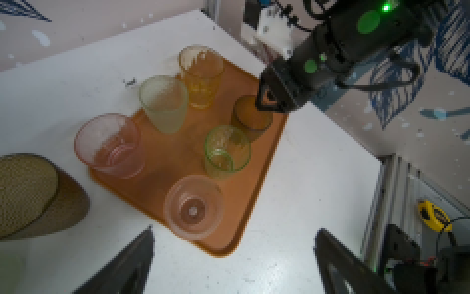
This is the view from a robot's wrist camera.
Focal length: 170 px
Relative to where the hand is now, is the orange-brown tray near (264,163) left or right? right
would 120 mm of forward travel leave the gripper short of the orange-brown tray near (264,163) yep
